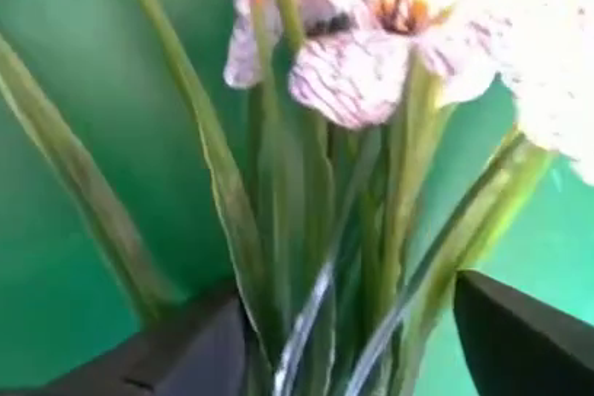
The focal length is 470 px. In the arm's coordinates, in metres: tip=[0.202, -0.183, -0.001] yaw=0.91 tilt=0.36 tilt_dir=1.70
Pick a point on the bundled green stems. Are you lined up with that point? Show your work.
Bundled green stems: at (318, 325)
Going straight down, the gripper lands at: (345, 297)
Offset right in the image ≈ -0.009 m
Offset up in the image ≈ -0.003 m
Image right, in the arm's axes = (cos(yaw), sin(yaw)) = (cos(0.91), sin(0.91)) = (0.614, 0.790)
Image up, in the arm's axes = (-sin(yaw), cos(yaw)) = (-0.790, 0.614)
Move = offset right · image right + offset up · image up = -0.009 · (0.614, 0.790) + (-0.003) · (-0.790, 0.614) = (-0.003, -0.009) m
Target = tip + move = (0.202, -0.183) + (-0.003, -0.009) = (0.199, -0.192) m
Length of the move = √((-0.003)² + (-0.009)²) = 0.009 m
Lined up (within 0.02 m)? 0.009 < 0.02, so yes
